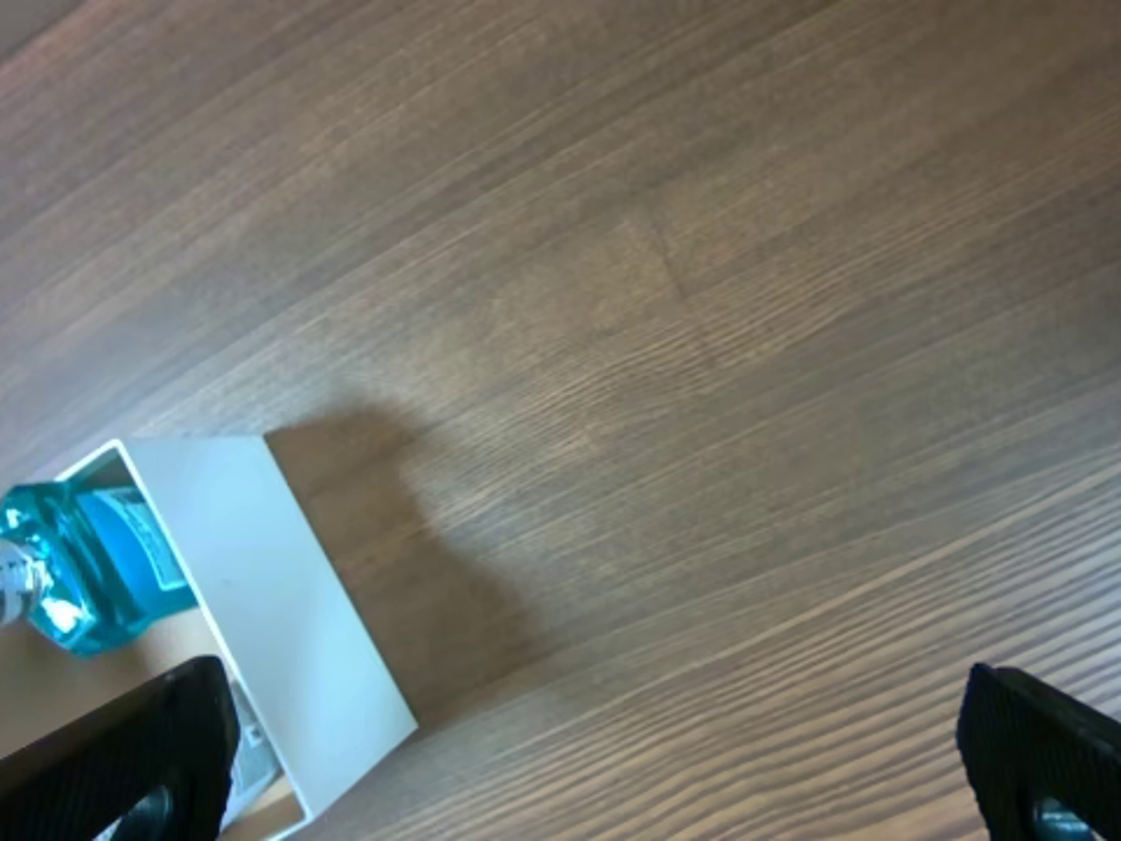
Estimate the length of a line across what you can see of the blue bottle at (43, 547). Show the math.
Actual size ≈ 5.9 cm
Edges: (38, 628), (48, 484)
Size in the image = √((48 − 38)² + (628 − 484)²) = 144 px
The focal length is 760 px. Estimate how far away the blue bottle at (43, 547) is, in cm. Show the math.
Distance = focal length × actual size ÷ size in the image = 760 × 5.9 ÷ 144 = 31.1 cm
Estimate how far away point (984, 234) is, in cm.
36.1
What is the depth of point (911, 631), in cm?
36.6
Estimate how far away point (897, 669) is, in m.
0.367
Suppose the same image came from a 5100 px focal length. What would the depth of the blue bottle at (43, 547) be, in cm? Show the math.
Distance = focal length × actual size ÷ size in the image = 5100 × 5.9 ÷ 144 = 209.0 cm
